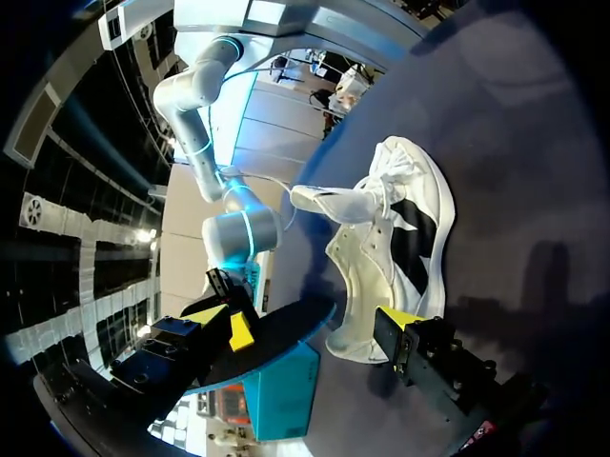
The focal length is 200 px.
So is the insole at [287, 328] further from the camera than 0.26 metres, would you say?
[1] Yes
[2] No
2
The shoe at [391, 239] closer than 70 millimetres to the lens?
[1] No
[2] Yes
1
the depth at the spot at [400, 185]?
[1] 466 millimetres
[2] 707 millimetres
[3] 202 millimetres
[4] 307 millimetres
3
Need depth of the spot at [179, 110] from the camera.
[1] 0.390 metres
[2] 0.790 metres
1
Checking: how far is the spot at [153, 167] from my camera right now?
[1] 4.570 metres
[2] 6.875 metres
1
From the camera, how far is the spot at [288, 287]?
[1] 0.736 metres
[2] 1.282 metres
1
